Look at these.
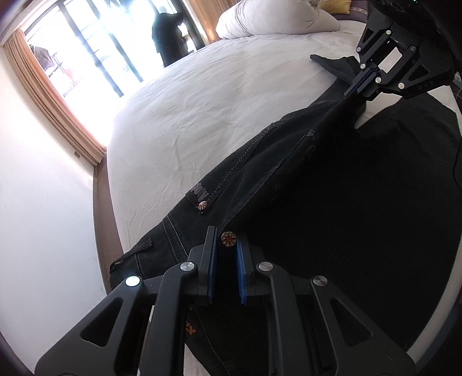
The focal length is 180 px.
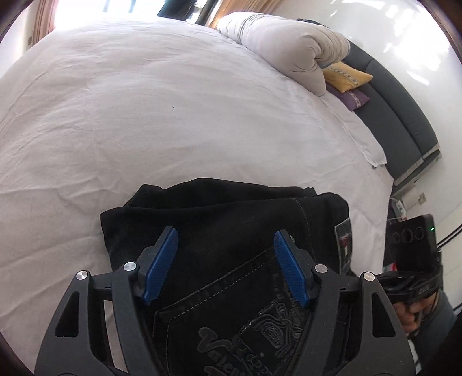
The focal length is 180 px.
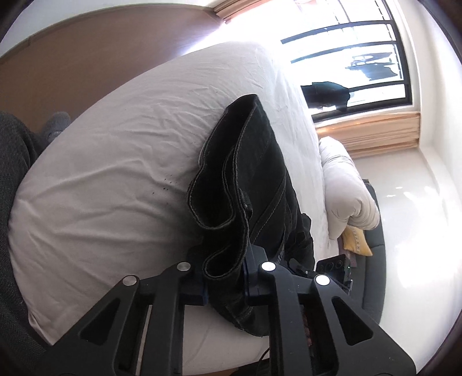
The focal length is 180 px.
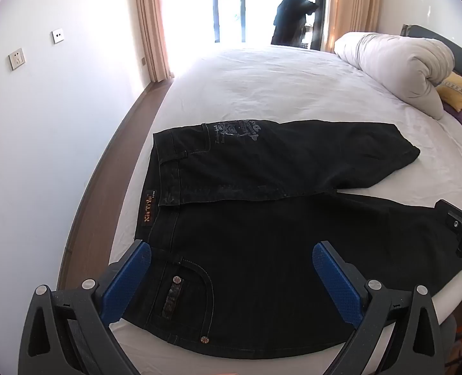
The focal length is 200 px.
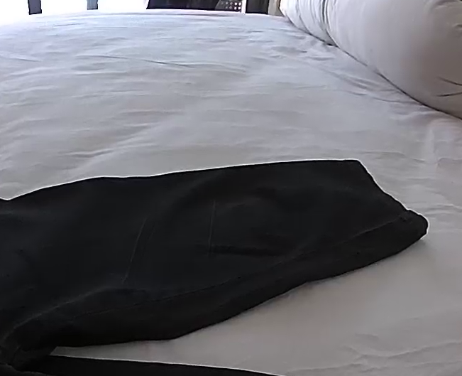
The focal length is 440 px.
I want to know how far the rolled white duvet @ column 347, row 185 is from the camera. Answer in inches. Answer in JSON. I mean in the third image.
{"estimate_in": 41.9}
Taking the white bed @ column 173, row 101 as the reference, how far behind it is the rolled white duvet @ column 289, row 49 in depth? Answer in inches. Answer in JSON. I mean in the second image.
{"estimate_in": 13.9}
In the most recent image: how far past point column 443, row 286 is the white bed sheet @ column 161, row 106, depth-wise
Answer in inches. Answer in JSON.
{"estimate_in": 9.7}
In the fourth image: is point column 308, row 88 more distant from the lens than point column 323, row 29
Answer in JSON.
{"estimate": false}
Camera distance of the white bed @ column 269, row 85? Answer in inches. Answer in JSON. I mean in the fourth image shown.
{"estimate_in": 23.5}
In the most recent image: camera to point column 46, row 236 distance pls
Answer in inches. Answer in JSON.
{"estimate_in": 14.9}
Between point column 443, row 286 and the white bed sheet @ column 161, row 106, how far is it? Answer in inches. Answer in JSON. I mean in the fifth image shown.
{"estimate_in": 19.3}
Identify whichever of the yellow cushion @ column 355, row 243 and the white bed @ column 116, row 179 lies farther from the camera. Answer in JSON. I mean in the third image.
{"estimate": "yellow cushion"}
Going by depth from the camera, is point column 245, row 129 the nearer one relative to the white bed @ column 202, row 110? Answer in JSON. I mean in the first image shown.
{"estimate": true}
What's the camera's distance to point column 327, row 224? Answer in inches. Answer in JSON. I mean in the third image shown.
{"estimate_in": 44.3}
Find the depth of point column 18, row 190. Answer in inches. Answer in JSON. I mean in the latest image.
{"estimate_in": 18.4}
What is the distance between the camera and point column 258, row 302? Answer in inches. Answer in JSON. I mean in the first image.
{"estimate_in": 2.5}
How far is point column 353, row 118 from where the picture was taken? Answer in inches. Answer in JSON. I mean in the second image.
{"estimate_in": 39.5}
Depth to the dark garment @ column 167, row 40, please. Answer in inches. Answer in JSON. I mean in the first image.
{"estimate_in": 63.1}
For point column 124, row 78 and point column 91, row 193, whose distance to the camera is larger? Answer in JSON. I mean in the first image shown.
{"estimate": "point column 124, row 78"}
